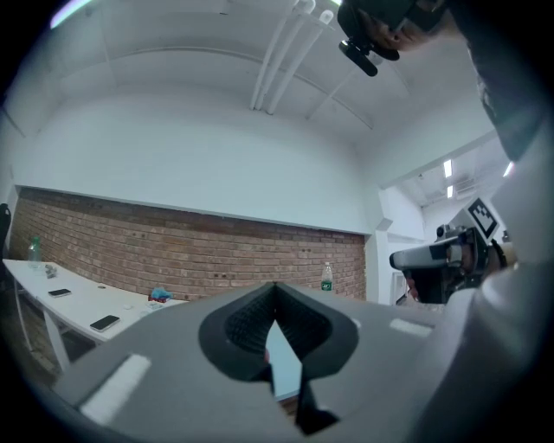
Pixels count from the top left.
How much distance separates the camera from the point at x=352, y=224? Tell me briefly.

Somewhere near 1407mm.

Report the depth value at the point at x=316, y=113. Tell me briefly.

It's about 1530mm away.

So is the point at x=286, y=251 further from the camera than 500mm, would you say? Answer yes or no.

yes

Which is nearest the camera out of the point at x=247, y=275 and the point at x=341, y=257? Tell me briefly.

That's the point at x=247, y=275.

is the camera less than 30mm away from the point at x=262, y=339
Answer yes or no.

no

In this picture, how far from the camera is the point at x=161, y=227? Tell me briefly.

Close to 782mm.

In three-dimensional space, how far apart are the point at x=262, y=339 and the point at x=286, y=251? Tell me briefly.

Looks like 1081mm.

